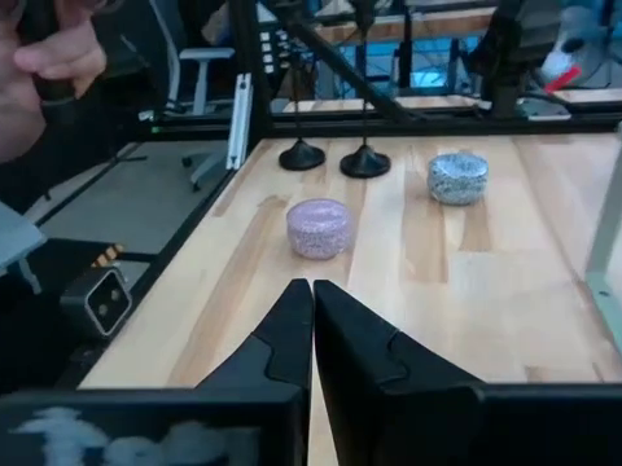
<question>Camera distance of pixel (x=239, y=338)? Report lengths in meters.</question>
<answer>0.34m.</answer>
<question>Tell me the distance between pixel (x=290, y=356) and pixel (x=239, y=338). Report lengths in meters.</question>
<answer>Just about 0.29m.</answer>
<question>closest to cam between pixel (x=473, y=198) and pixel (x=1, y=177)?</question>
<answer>Pixel (x=473, y=198), by the look of it.</answer>
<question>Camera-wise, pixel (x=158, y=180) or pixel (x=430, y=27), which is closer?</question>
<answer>That would be pixel (x=430, y=27).</answer>
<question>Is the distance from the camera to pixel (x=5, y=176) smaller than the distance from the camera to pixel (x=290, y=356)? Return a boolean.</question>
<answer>false</answer>
